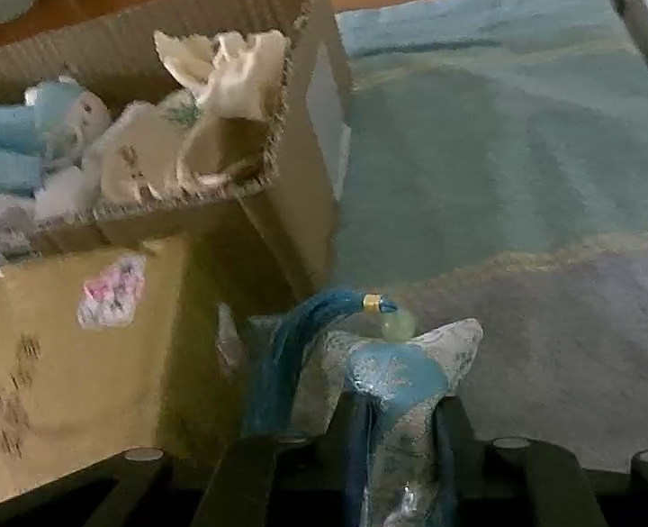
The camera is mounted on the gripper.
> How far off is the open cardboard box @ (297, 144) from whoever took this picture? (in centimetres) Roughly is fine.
22
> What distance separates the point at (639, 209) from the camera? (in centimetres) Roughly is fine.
22
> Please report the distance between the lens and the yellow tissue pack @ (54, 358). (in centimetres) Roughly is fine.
18
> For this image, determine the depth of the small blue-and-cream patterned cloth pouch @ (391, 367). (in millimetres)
130
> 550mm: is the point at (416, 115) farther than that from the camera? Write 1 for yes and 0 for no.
0
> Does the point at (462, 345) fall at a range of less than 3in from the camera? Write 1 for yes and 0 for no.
0
